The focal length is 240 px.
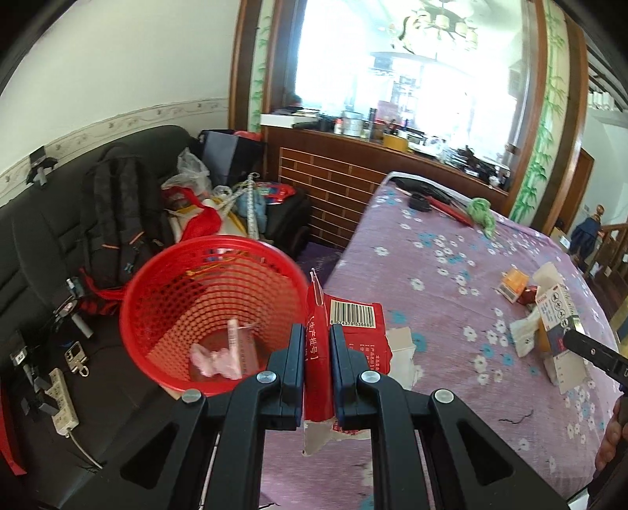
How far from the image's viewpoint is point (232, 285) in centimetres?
33.1

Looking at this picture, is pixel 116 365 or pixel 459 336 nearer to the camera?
pixel 459 336

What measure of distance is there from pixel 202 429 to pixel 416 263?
390mm

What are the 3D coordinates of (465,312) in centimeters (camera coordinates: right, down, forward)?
(22.4, 6.3, 30.1)

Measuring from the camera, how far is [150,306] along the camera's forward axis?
0.783 feet

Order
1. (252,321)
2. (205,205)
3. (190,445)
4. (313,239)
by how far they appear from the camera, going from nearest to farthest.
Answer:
(190,445) < (252,321) < (205,205) < (313,239)

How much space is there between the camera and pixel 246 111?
1.167 m

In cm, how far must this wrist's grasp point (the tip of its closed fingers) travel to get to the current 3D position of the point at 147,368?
15.2

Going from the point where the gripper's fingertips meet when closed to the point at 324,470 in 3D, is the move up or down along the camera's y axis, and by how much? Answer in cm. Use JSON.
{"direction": "down", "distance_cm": 12.2}

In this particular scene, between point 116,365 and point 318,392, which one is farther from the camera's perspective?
point 116,365

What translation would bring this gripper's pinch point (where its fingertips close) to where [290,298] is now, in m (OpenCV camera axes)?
(-0.027, -0.002, 0.149)

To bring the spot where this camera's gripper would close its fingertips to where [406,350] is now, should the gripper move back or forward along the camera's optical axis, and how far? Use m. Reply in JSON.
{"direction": "forward", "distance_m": 0.029}

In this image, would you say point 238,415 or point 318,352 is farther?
point 318,352

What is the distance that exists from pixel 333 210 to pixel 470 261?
792mm

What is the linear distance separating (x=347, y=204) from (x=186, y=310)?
2.966 feet

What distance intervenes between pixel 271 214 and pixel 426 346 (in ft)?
2.730

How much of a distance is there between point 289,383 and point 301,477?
0.132 m

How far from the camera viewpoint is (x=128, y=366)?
473 millimetres

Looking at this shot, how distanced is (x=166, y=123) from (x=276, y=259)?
1297 millimetres

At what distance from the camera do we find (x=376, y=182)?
3.093ft

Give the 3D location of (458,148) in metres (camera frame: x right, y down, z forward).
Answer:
(0.634, -0.531, 0.817)

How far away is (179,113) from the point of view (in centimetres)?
101.3

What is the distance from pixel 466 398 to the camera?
19.8 cm

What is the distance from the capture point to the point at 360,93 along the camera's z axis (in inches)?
36.55

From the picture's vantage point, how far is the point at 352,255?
37.3cm

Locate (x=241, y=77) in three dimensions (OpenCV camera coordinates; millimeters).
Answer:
(-405, -1090, 995)

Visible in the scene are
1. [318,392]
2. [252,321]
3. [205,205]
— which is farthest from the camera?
[205,205]
